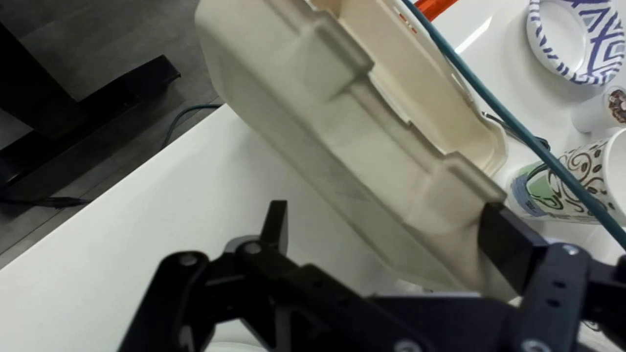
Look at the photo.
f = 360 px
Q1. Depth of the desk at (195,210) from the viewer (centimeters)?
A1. 29.4 centimeters

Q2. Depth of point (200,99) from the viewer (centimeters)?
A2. 116.9 centimeters

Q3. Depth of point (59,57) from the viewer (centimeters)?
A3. 106.6 centimeters

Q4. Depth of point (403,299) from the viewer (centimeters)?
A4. 9.5 centimeters

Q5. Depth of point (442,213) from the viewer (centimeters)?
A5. 15.8 centimeters

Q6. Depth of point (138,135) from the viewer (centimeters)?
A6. 109.6 centimeters

